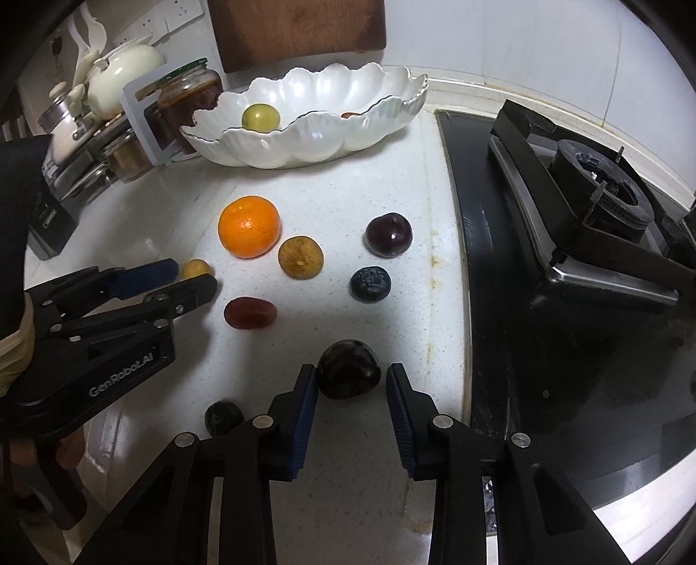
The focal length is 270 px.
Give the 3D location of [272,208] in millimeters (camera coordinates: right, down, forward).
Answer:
(-54, -62, 170)

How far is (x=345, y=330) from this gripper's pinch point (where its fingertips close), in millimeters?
26

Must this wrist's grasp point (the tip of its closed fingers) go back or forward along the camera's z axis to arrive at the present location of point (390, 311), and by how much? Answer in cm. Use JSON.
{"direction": "forward", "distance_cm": 2.0}

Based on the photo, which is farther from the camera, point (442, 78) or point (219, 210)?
point (442, 78)

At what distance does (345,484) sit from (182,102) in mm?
441

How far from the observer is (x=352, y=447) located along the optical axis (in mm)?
114

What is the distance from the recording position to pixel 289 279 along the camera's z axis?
0.554 feet

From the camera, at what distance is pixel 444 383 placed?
0.12 meters

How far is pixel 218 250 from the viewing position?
0.628ft

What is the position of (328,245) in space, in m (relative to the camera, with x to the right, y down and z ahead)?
(-0.016, -0.037, 0.181)

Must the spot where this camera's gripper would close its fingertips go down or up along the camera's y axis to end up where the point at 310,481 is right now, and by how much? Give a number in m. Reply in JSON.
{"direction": "down", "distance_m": 0.051}

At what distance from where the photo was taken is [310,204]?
207 millimetres

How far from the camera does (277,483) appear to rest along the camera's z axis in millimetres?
105

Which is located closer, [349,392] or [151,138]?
[349,392]

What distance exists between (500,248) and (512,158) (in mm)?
99

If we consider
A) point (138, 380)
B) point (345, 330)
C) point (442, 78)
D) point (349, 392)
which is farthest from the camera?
point (442, 78)

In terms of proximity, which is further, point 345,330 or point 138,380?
point 345,330

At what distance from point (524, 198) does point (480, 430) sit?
173 millimetres

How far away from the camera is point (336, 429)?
119mm

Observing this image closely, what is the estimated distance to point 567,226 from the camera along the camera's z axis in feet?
0.38

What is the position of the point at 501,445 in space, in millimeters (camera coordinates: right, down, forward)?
(46, 45, 65)

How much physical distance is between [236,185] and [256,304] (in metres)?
0.17

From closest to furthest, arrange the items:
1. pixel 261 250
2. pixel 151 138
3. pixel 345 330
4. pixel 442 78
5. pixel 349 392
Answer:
pixel 349 392
pixel 345 330
pixel 261 250
pixel 151 138
pixel 442 78

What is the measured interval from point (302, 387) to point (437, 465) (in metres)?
0.06

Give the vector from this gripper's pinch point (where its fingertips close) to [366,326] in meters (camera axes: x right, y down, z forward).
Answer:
(0.006, -0.022, 0.017)

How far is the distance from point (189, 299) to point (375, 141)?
20.1 centimetres

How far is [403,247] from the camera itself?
0.16 meters
